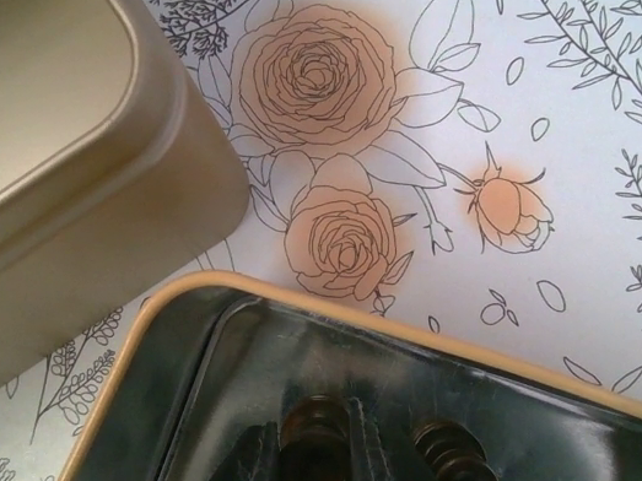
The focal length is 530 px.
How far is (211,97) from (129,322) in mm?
58

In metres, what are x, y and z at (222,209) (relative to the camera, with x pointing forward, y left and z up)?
(0.110, 0.020, 0.006)

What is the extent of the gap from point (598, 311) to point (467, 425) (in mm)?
40

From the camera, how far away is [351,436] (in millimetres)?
87

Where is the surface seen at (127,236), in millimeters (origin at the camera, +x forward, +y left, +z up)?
(91, 34, 1)

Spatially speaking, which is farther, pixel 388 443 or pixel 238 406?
pixel 238 406

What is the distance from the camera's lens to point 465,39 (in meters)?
0.131

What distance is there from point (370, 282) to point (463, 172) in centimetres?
3.4

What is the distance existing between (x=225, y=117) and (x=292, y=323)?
0.054 meters

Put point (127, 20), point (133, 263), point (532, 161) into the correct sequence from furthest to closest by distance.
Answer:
point (532, 161) > point (133, 263) > point (127, 20)

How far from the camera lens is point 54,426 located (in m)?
0.120

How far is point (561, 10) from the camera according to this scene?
13.1 cm

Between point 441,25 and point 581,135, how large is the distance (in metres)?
0.043

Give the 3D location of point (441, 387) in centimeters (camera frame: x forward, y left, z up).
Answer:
(11.4, -2.6, -3.2)

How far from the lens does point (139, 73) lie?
0.216ft

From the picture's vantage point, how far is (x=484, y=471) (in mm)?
97

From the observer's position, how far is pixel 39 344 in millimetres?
113

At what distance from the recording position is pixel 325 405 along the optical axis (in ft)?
0.352

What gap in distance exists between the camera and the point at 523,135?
0.414 ft

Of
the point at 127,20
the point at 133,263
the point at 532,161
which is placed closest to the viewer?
the point at 127,20

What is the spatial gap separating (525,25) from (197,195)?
0.092 m

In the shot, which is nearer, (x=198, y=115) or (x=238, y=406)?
(x=198, y=115)

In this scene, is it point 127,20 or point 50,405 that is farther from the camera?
point 50,405
